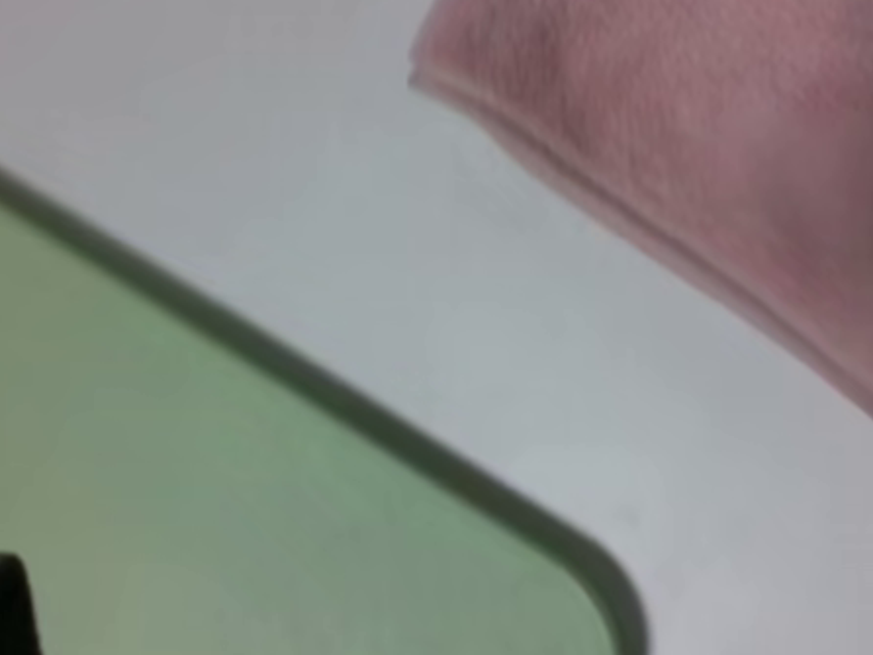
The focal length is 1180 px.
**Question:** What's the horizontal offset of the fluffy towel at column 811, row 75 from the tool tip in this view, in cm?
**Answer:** Right 7.4 centimeters.

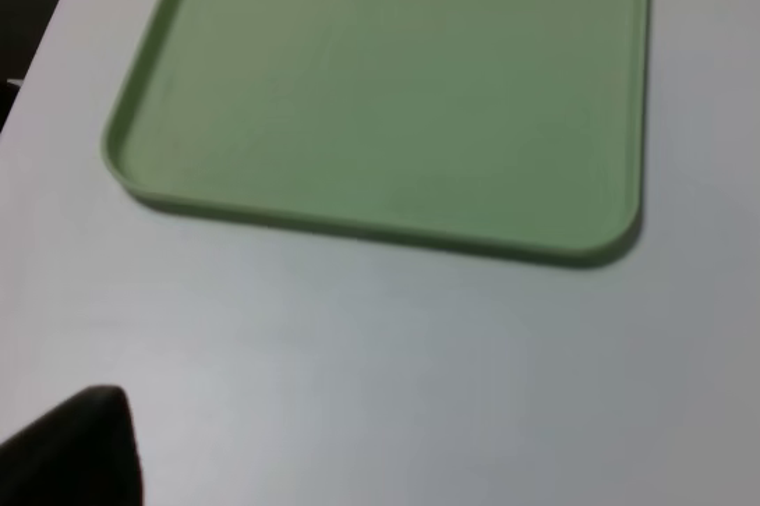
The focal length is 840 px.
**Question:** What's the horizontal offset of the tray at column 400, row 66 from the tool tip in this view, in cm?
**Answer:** Left 3.0 centimeters.

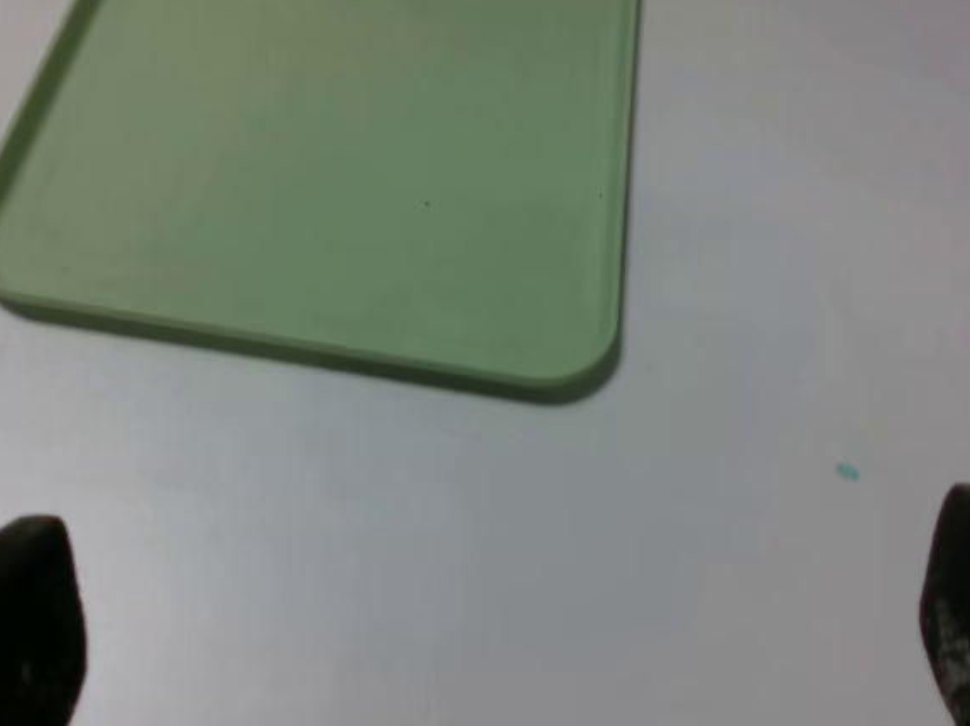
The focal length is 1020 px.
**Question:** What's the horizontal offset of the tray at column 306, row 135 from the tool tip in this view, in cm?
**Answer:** Left 7.2 centimeters.

